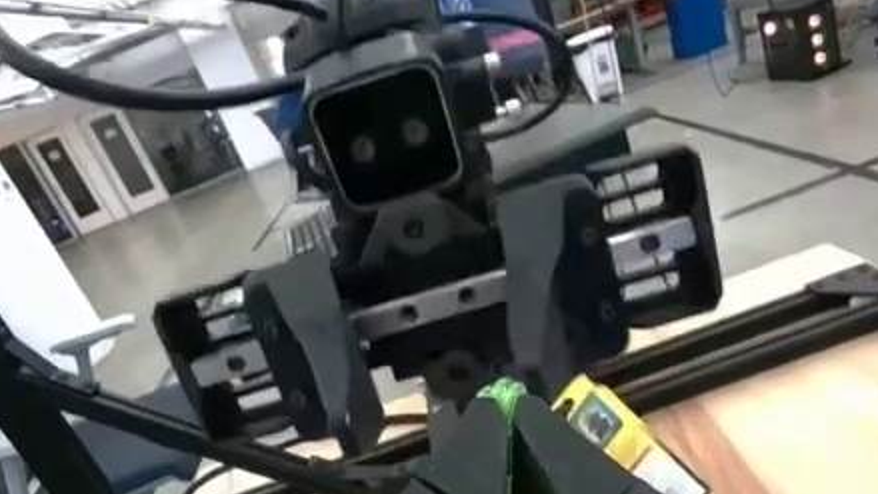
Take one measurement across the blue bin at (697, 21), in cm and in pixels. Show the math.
Actual size ~ 43.3 cm
Edge pixels: (668, 25), (722, 17)
Size in the image = sqrt((722 - 668)**2 + (25 - 17)**2) = 55 px
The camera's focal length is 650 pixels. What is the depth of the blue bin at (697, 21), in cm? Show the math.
Distance = focal length * actual size / size in the image = 650 * 43.3 / 55 = 511.7 cm
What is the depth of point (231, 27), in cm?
514.5
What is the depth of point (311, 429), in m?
0.211
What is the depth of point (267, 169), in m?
5.782
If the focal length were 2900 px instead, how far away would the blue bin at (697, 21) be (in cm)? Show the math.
Distance = focal length * actual size / size in the image = 2900 * 43.3 / 55 = 2283.1 cm
